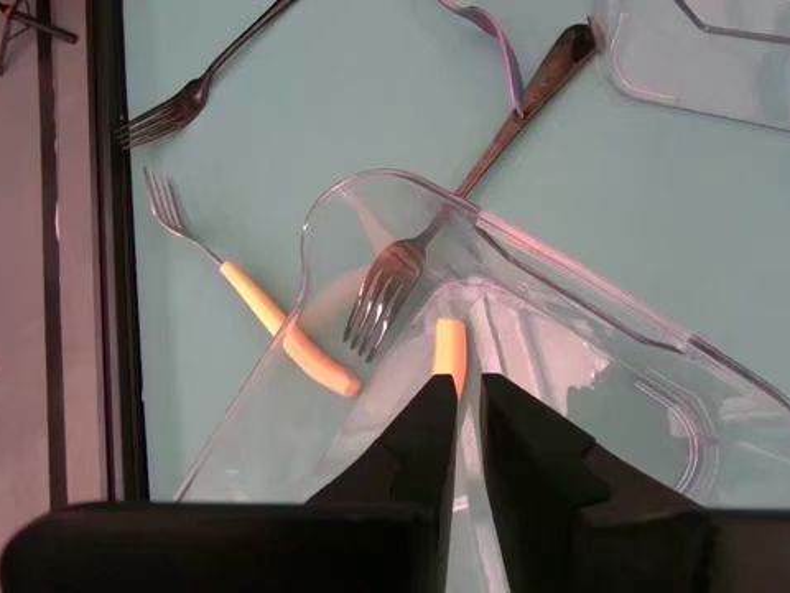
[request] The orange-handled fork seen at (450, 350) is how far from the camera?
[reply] Depth: 25.0 cm.
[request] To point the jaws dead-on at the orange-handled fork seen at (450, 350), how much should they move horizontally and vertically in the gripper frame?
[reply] Go 0.6 cm to the right and 5.1 cm down.
